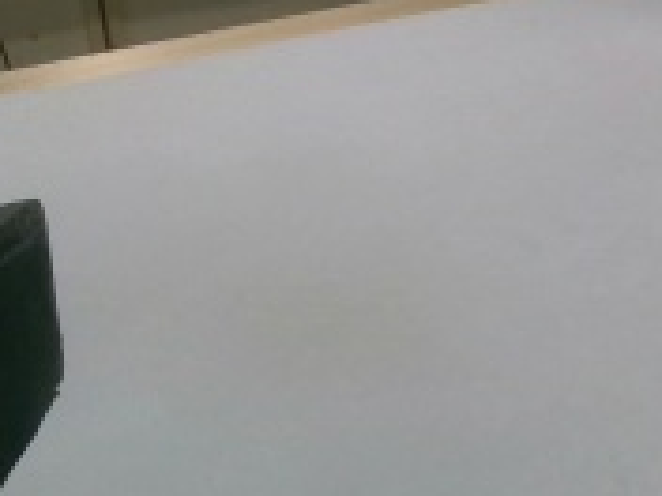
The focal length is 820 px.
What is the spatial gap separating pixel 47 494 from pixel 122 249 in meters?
0.103

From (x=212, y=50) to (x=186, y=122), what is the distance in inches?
6.20

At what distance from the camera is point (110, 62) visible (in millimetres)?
499

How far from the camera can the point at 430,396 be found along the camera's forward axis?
0.735 feet

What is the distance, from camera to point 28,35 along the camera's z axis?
1430mm

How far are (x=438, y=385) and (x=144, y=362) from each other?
8.4 centimetres

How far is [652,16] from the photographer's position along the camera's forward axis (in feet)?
1.539

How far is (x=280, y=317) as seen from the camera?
255mm

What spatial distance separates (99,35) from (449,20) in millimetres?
1170

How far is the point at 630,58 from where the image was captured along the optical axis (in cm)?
42.1

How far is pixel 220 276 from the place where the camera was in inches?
10.74

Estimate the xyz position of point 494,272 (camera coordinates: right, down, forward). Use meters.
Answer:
(0.054, 0.008, 0.269)

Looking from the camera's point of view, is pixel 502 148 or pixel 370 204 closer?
pixel 370 204

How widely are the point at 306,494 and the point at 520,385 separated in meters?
0.067

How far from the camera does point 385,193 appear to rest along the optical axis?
31.3 centimetres

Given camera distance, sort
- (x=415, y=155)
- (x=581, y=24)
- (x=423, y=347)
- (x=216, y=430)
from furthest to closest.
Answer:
(x=581, y=24), (x=415, y=155), (x=423, y=347), (x=216, y=430)

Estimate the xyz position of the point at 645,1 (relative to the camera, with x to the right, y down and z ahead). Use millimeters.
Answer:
(195, -153, 490)

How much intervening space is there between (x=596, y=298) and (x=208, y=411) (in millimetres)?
123

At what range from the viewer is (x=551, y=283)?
0.263 m

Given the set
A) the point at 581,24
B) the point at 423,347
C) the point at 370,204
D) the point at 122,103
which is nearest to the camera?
the point at 423,347

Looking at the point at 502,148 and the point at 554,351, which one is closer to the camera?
the point at 554,351

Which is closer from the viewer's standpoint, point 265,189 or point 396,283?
point 396,283

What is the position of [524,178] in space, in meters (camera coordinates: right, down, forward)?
(0.077, -0.028, 0.320)
